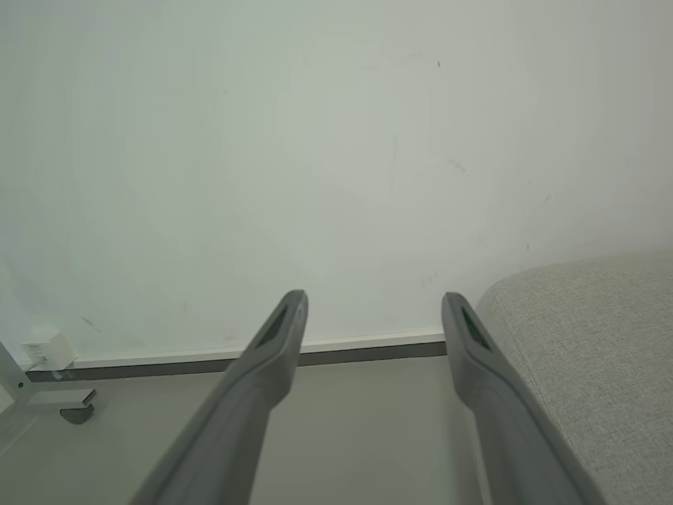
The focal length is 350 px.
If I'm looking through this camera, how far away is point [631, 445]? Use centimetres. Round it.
19
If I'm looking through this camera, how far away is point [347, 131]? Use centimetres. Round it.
61
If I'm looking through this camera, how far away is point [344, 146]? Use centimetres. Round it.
63
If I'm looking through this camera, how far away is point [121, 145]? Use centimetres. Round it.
69
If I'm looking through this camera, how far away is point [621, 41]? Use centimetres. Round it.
48
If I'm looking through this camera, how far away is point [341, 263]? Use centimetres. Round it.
72
